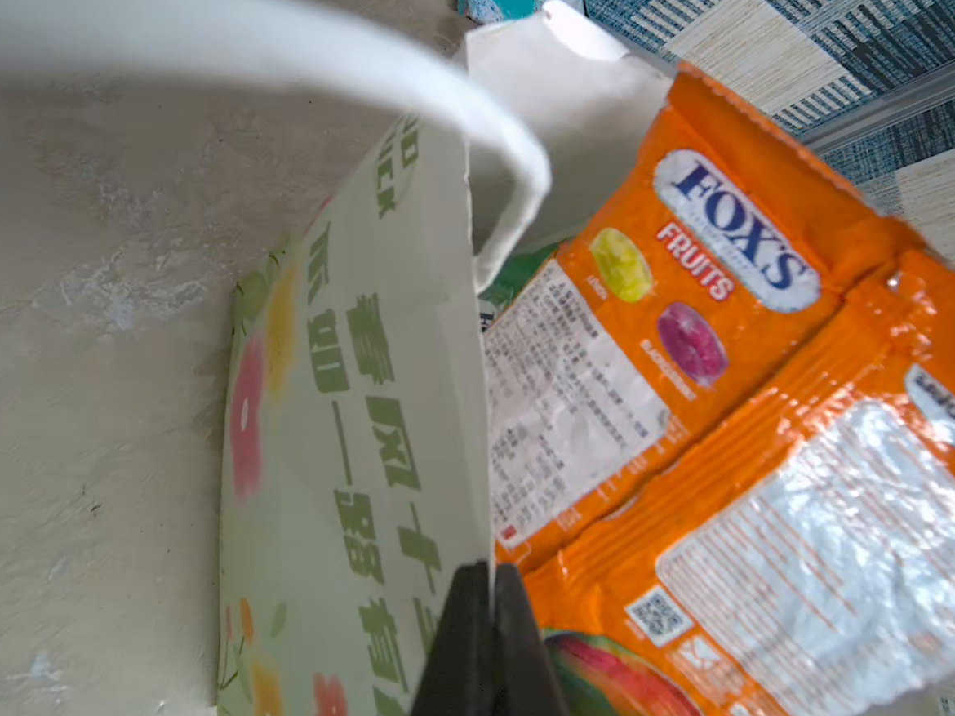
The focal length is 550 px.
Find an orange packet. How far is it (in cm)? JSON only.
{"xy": [852, 545], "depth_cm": 12.9}
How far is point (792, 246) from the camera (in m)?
0.130
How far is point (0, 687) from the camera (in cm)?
23.2
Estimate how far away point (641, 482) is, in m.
0.144
